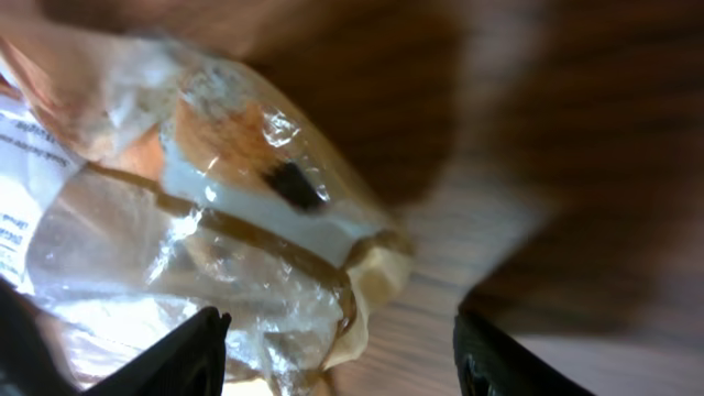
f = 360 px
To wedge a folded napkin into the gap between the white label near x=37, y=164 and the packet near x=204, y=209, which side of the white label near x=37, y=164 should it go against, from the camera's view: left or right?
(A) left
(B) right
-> (B) right
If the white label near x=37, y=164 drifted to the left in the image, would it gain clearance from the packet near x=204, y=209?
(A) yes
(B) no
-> (A) yes
